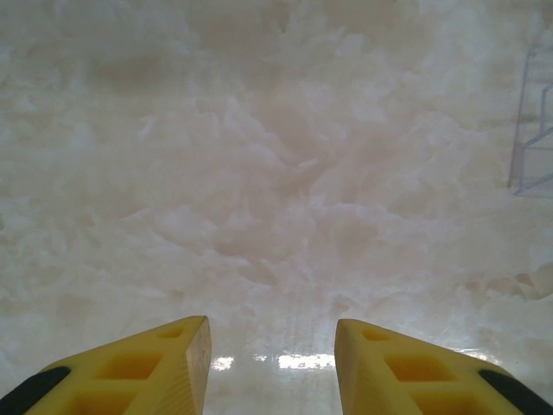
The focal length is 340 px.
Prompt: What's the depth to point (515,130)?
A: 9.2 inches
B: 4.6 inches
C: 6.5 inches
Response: A: 9.2 inches

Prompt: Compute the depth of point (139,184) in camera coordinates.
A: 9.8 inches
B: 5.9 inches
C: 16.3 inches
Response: A: 9.8 inches

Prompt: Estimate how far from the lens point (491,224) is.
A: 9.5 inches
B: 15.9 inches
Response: A: 9.5 inches

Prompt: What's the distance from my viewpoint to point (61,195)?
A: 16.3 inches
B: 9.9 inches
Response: B: 9.9 inches

